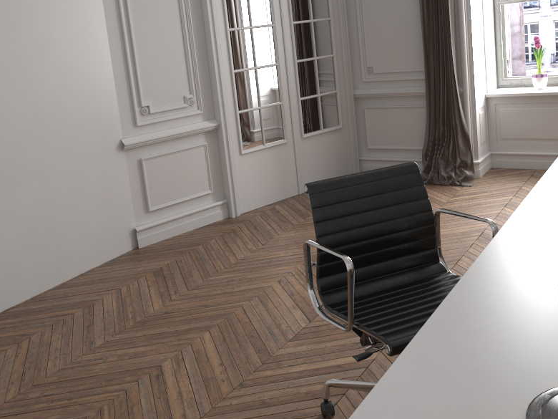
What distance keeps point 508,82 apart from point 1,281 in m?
4.61

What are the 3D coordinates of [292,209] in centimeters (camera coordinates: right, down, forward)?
(11, 0, 524)

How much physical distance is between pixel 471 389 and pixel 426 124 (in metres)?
4.56

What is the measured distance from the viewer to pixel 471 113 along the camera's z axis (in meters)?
5.46

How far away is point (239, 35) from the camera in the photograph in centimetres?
498

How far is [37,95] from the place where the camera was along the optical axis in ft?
12.7

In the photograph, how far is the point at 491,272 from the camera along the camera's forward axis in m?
1.83

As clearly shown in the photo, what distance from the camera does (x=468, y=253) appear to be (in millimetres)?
3973

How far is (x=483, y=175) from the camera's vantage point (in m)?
5.66

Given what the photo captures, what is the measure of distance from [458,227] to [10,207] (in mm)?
2927

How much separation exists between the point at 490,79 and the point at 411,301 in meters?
4.14

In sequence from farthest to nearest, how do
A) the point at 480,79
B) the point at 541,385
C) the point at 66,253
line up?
the point at 480,79
the point at 66,253
the point at 541,385

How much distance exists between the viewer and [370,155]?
241 inches

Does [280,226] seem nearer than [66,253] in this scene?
No

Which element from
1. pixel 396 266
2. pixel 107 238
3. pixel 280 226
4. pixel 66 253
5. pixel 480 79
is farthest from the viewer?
pixel 480 79

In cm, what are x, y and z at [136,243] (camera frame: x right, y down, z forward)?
(-105, 25, 471)

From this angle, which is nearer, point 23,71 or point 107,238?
point 23,71

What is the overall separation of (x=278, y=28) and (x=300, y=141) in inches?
40.0

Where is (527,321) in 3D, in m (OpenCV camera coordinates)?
(0.58, 0.26, 1.54)

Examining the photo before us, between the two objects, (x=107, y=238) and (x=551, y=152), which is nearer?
(x=107, y=238)

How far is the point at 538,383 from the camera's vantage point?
1308mm

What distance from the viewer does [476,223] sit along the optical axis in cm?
447

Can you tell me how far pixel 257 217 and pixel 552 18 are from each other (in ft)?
17.5
